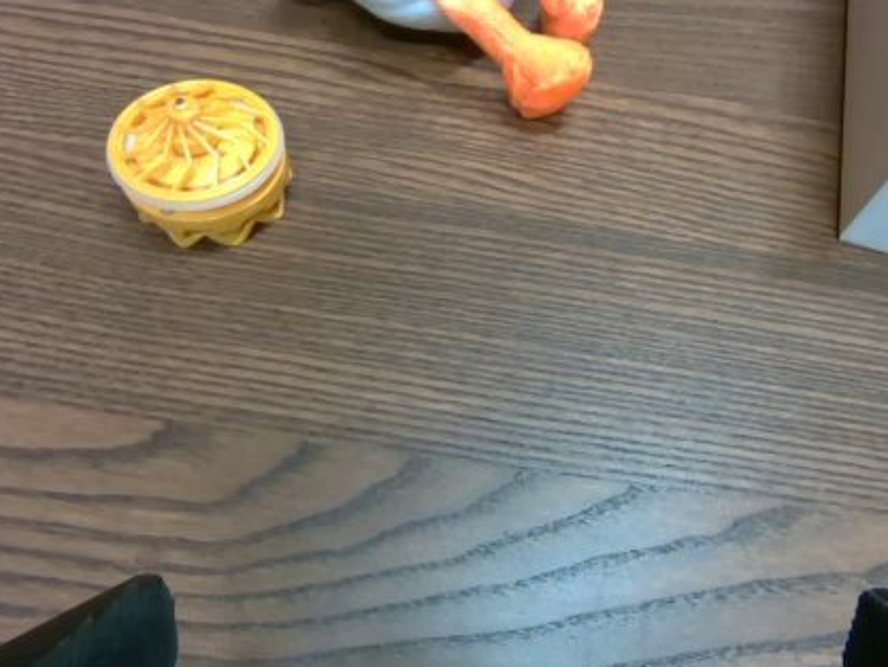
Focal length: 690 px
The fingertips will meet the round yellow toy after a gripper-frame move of 0.093 m left, 0.037 m up and 0.136 m forward.
